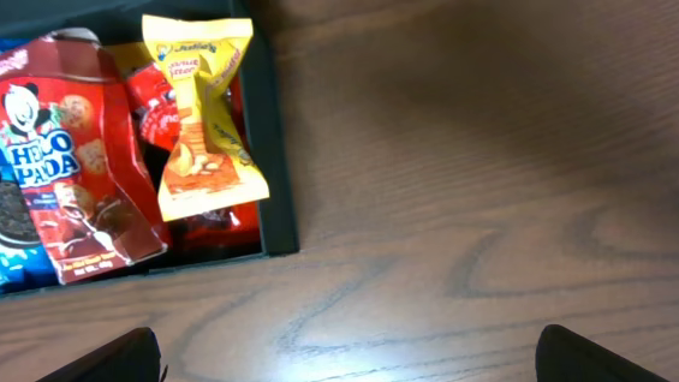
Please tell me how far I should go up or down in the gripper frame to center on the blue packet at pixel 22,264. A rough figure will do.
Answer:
6cm down.
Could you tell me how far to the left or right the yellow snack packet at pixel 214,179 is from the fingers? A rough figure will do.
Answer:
7cm to the left.
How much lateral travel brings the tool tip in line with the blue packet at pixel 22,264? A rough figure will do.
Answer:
20cm to the left.
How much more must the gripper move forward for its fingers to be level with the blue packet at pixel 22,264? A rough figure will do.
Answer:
13cm.
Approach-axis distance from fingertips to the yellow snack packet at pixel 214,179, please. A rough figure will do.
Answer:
13cm.
